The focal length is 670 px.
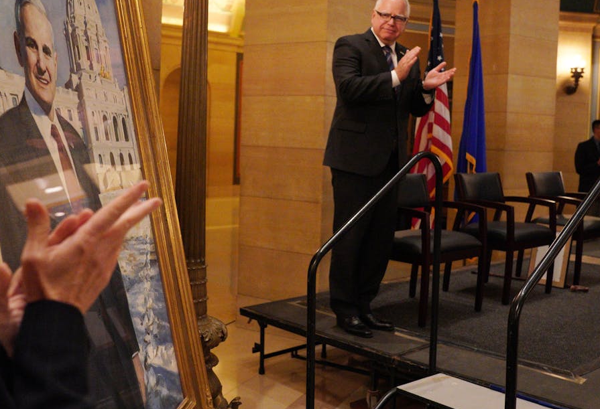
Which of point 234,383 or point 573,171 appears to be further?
point 573,171

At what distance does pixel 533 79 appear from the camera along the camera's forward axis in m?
6.60

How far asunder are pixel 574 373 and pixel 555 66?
4638mm

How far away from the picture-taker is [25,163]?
4.21 ft

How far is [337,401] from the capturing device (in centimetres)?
340

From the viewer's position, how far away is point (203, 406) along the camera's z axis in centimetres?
197

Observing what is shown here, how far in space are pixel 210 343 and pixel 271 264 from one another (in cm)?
257

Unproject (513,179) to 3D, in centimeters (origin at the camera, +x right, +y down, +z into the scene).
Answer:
(209, -25, 662)

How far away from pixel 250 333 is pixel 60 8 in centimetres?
323

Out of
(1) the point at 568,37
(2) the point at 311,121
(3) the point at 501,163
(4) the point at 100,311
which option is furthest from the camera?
(1) the point at 568,37

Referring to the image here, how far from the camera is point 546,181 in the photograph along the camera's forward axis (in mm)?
5170

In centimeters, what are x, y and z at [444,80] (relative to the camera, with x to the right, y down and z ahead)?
(66, -56, 305)

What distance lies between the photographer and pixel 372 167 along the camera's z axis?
10.5 feet

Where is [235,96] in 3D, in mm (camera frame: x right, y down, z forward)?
(-1234, -2070, 12809)

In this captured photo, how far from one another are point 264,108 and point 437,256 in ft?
7.64

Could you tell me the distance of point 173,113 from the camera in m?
12.1

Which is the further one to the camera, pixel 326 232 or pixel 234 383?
pixel 326 232

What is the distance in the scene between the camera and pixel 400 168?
10.9 ft

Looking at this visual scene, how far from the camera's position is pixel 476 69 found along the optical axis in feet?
18.7

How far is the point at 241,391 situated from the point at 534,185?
282 cm

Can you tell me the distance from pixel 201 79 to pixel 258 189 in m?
2.60

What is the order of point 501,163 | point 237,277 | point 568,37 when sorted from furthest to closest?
1. point 568,37
2. point 501,163
3. point 237,277
